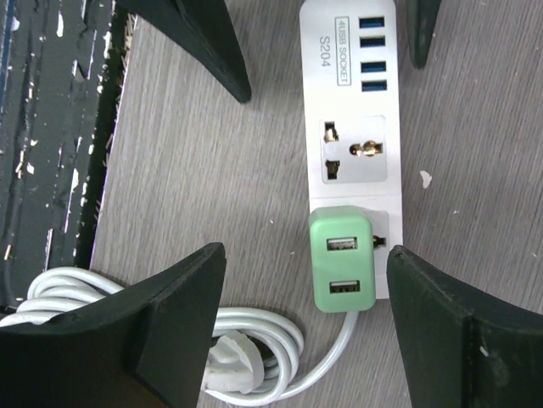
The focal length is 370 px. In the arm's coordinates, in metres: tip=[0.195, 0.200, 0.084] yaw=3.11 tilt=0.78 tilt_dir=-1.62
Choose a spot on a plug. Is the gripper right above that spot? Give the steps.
Plug: pixel (340, 227)
Where the gripper would land: (303, 226)
Error right in the picture ≈ 0.018 m
Error up in the picture ≈ 0.007 m
Picture right, in the arm's axes = (cos(yaw), sin(yaw)) = (cos(3.11), sin(3.11)) = (-1.000, 0.032)
Picture up, in the arm's axes = (-sin(yaw), cos(yaw)) = (-0.032, -1.000)
Move = error right × picture right + error up × picture up = 0.018 × (-1.000, 0.032) + 0.007 × (-0.032, -1.000) = (-0.018, -0.006) m
Goal = tip + move = (0.195, 0.200) + (-0.018, -0.006) = (0.177, 0.194) m
Length of the move = √((-0.018)² + (-0.006)²) = 0.019 m
Lined up (within 0.02 m)? 0.019 < 0.02, so yes
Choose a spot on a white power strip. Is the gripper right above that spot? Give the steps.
White power strip: pixel (348, 29)
Where the gripper would land: (303, 226)
Error right in the picture ≈ 0.024 m
Error up in the picture ≈ 0.104 m
Picture right, in the arm's axes = (cos(yaw), sin(yaw)) = (cos(3.11), sin(3.11)) = (-1.000, 0.032)
Picture up, in the arm's axes = (-sin(yaw), cos(yaw)) = (-0.032, -1.000)
Move = error right × picture right + error up × picture up = 0.024 × (-1.000, 0.032) + 0.104 × (-0.032, -1.000) = (-0.027, -0.103) m
Goal = tip + move = (0.195, 0.200) + (-0.027, -0.103) = (0.168, 0.097) m
Length of the move = √((-0.027)² + (-0.103)²) = 0.106 m
Lined up (within 0.02 m)? 0.106 ≥ 0.02, so no
